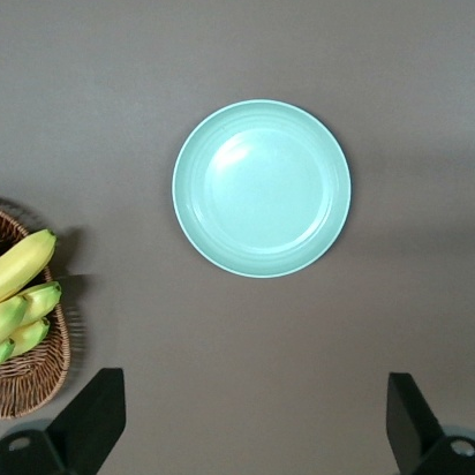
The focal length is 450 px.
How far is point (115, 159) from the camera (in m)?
0.517
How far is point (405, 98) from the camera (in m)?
0.499
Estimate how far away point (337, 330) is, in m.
0.552
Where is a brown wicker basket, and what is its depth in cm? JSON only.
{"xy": [10, 391], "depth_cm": 56.2}
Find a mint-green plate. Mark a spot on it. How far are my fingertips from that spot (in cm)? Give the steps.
Where the fingertips would meet: pixel (256, 397), depth ≈ 16.4 cm
Mint-green plate: pixel (262, 176), depth ≈ 51.1 cm
Forward = object depth - fingertip depth = 51.1 - 16.4 = 34.7 cm
Right of the fingertips ≈ -1.6 cm
Down from the fingertips ≈ -12.1 cm
Straight-line distance = √(forward² + right² + down²) = √(34.7² + (-1.6)² + (-12.1)²) = 36.8 cm
